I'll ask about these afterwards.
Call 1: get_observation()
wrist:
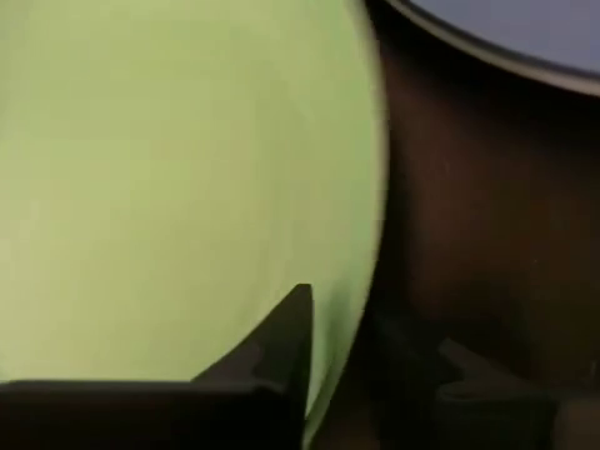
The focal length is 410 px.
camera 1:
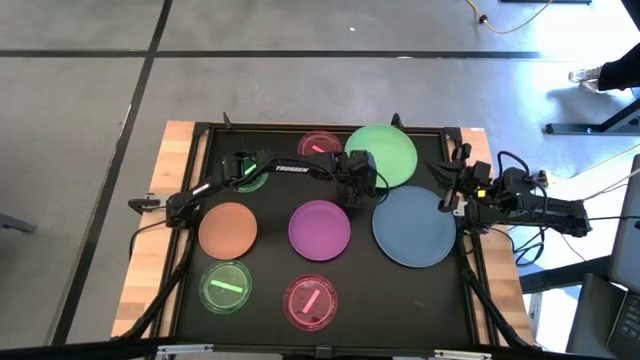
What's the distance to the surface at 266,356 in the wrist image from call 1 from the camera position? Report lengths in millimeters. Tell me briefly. Close to 65mm.
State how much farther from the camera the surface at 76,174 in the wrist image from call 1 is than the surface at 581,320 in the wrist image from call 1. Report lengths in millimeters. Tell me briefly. 49mm.
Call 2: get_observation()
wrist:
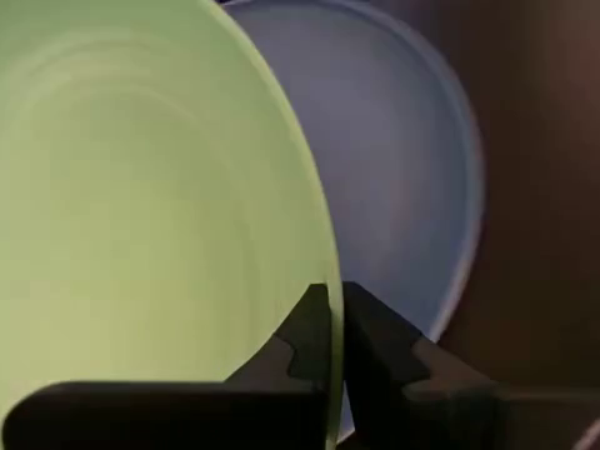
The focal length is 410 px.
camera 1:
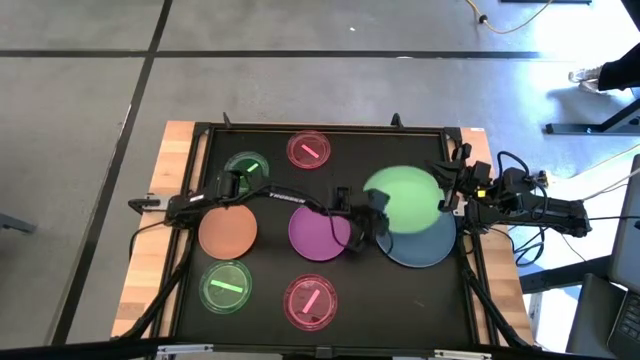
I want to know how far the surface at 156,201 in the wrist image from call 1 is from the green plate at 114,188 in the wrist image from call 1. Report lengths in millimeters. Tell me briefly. I'd say 19mm.
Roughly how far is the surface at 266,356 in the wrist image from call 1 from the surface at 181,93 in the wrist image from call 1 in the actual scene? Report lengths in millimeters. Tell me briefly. Close to 104mm.
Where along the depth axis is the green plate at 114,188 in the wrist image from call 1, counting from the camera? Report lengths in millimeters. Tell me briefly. The depth is 140mm.
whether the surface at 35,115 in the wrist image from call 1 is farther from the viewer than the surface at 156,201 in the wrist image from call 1 yes
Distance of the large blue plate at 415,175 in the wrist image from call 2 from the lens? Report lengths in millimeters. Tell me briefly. Roughly 184mm.
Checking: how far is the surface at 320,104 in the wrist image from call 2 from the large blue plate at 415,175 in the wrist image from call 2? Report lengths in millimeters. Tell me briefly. Somewhere around 68mm.
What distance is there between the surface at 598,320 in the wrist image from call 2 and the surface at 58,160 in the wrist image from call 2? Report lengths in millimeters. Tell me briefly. Estimated: 210mm.
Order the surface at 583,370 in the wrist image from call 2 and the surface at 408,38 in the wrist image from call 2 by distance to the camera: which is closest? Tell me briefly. The surface at 583,370 in the wrist image from call 2 is closest.
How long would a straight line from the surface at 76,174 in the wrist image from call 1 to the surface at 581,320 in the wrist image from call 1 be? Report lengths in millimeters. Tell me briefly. It's about 163mm.
